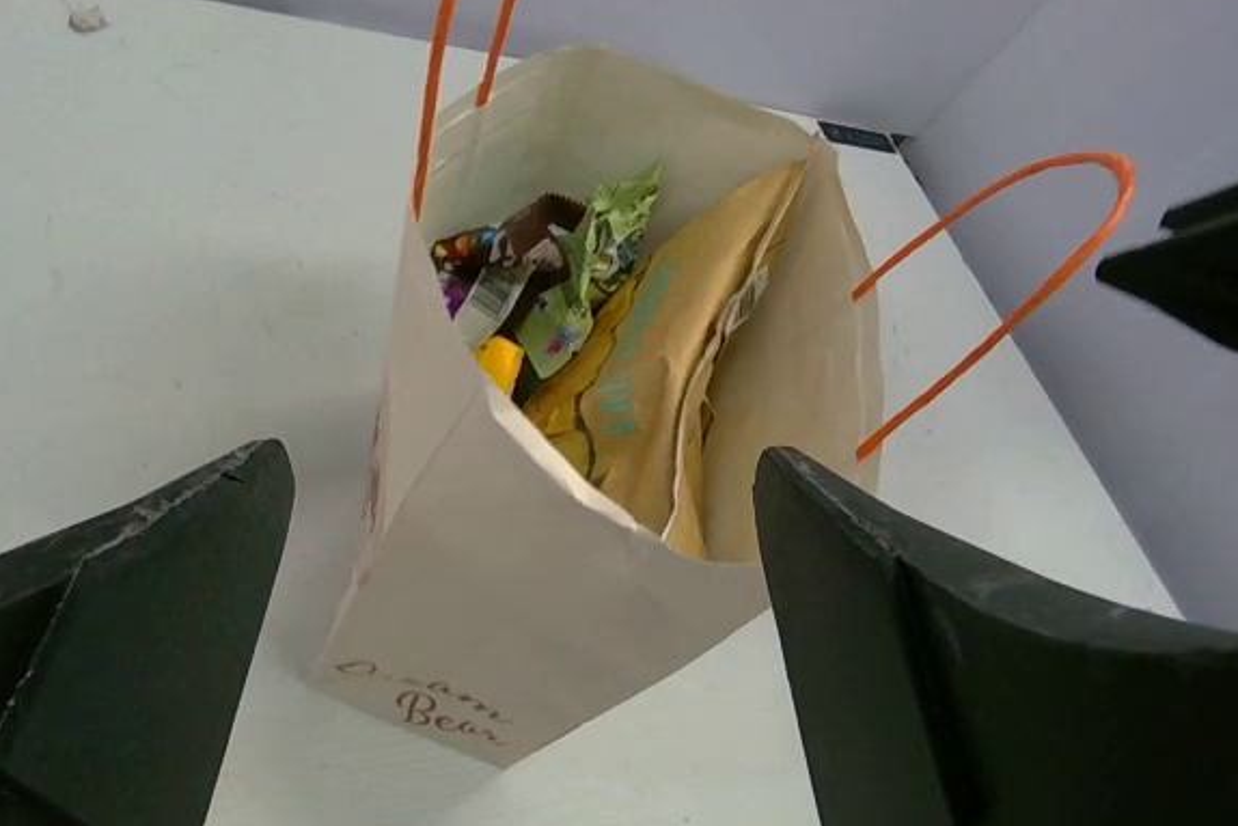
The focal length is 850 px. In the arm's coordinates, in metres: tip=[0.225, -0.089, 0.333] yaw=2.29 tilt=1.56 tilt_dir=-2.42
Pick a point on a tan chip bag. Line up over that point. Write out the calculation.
Tan chip bag: pixel (663, 361)
Where the gripper would land: (257, 812)
Offset right in the image ≈ 0.075 m
Offset up in the image ≈ 0.099 m
Image right, in the arm's axes = (cos(yaw), sin(yaw)) = (cos(2.29), sin(2.29)) = (-0.659, 0.752)
Image up, in the arm's axes = (-sin(yaw), cos(yaw)) = (-0.752, -0.659)
Move = offset right × image right + offset up × image up = 0.075 × (-0.659, 0.752) + 0.099 × (-0.752, -0.659) = (-0.124, -0.009) m
Goal = tip + move = (0.225, -0.089) + (-0.124, -0.009) = (0.101, -0.098) m
Distance to move = √((-0.124)² + (-0.009)²) = 0.124 m
Already lined up (within 0.02 m)? 0.124 ≥ 0.02, so no
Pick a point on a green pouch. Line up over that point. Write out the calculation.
Green pouch: pixel (598, 253)
Where the gripper would land: (257, 812)
Offset right in the image ≈ 0.071 m
Offset up in the image ≈ 0.185 m
Image right, in the arm's axes = (cos(yaw), sin(yaw)) = (cos(2.29), sin(2.29)) = (-0.659, 0.752)
Image up, in the arm's axes = (-sin(yaw), cos(yaw)) = (-0.752, -0.659)
Move = offset right × image right + offset up × image up = 0.071 × (-0.659, 0.752) + 0.185 × (-0.752, -0.659) = (-0.186, -0.069) m
Goal = tip + move = (0.225, -0.089) + (-0.186, -0.069) = (0.039, -0.158) m
Distance to move = √((-0.186)² + (-0.069)²) = 0.198 m
Already lined up (within 0.02 m)? 0.198 ≥ 0.02, so no
